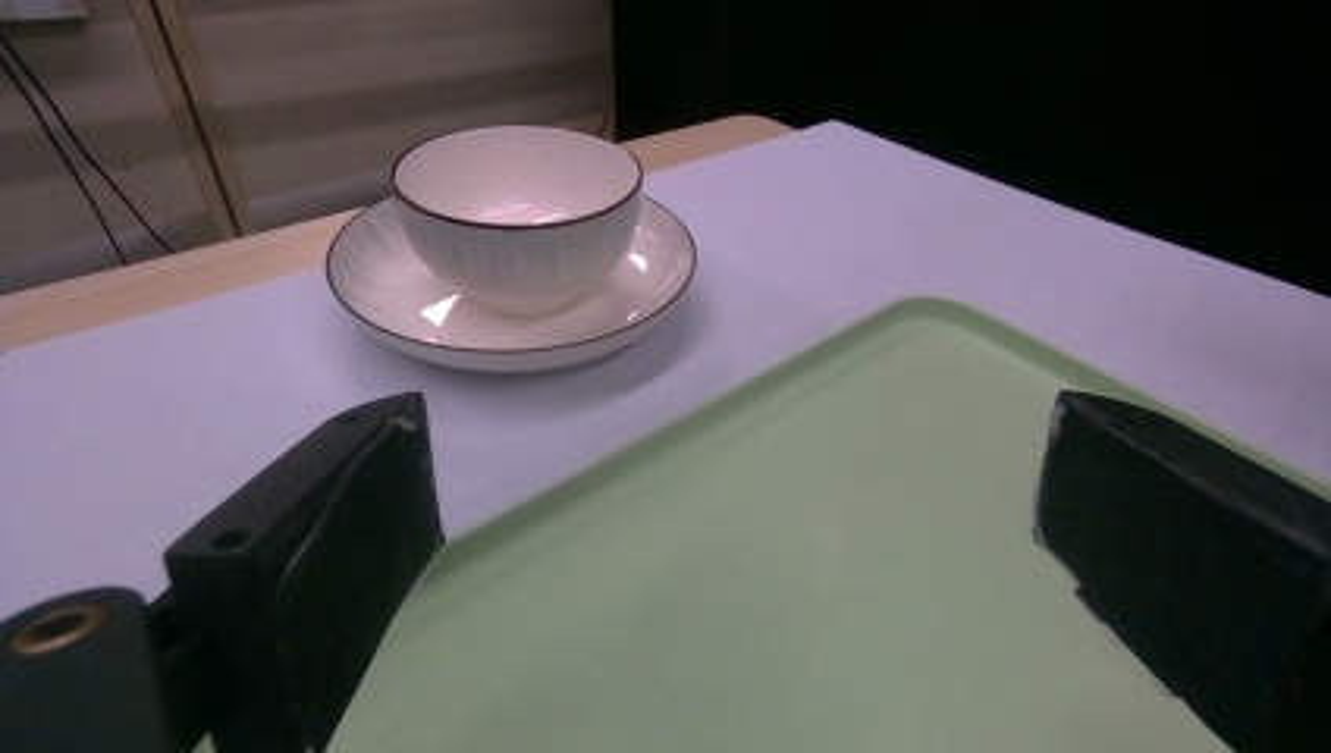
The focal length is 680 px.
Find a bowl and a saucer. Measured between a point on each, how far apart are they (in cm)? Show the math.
Bowl: pixel (516, 196), depth ≈ 36.0 cm
Saucer: pixel (400, 299), depth ≈ 34.0 cm
Gap in the image plane ≈ 7.8 cm
Depth gap = 36.0 − 34.0 = 2.0 cm
Distance = √(gap in the image plane² + depth gap²) = √(7.8² + 2.0²) = 8.1 cm
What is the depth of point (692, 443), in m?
0.28
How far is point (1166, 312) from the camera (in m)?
0.39
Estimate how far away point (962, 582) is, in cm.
23.8
